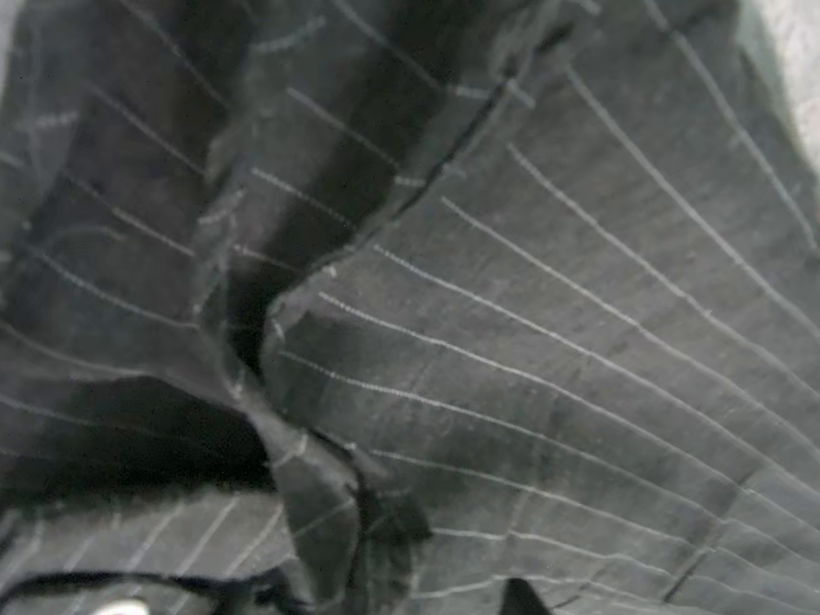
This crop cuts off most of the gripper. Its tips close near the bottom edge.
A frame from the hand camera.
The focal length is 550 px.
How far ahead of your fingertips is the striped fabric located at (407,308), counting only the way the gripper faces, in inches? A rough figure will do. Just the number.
1
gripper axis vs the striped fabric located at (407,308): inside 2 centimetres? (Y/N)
N.
